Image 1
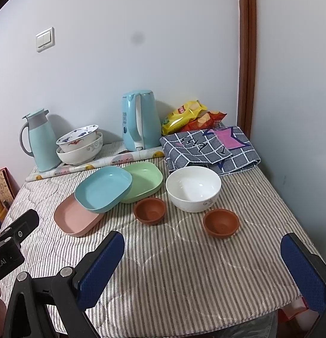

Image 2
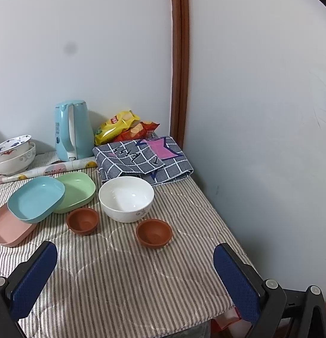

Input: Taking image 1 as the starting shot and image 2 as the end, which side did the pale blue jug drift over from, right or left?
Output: right
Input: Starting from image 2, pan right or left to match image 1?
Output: left
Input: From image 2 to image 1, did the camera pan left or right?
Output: left
